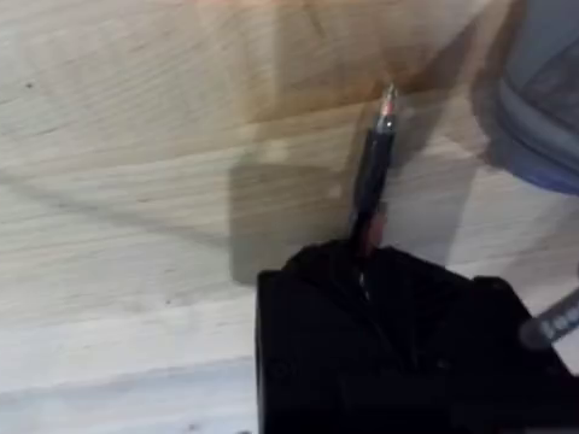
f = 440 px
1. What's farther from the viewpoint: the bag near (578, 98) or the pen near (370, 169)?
That's the pen.
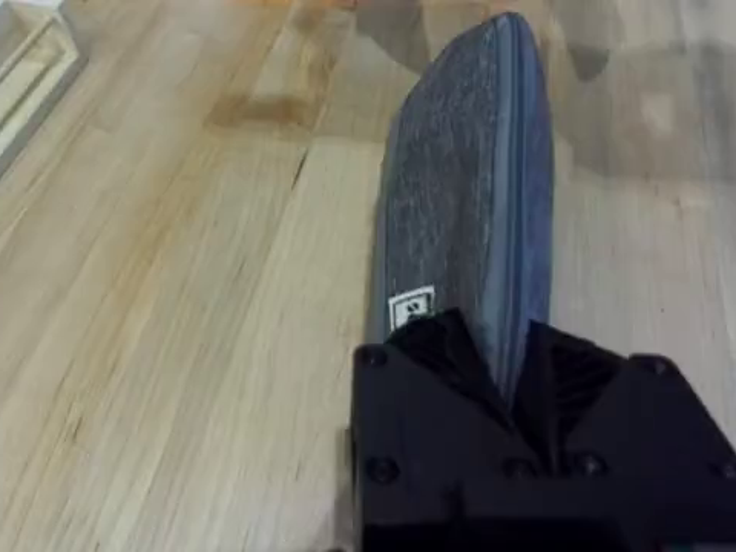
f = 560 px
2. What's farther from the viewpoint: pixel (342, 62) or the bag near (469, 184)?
That's pixel (342, 62).
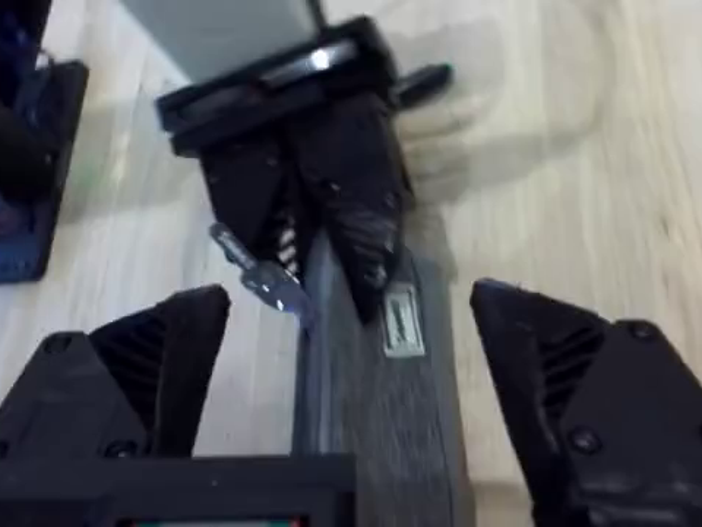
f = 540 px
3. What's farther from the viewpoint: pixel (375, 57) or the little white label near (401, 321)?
That's the little white label near (401, 321).
